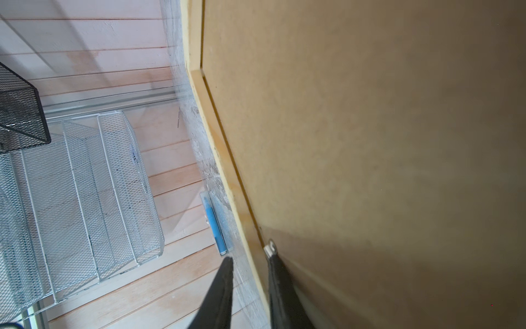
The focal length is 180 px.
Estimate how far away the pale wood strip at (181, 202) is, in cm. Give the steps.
Real span ≈ 6.3 cm
Edge pixels: (177, 189), (184, 210)
Apparent span = √((184 - 177)² + (210 - 189)²) = 22 px
Distance from the camera = focal length × real span / apparent span = 180 × 6.3 / 22 = 51.5 cm
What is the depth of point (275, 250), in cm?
10.3
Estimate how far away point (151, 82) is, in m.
0.511
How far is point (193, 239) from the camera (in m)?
0.544
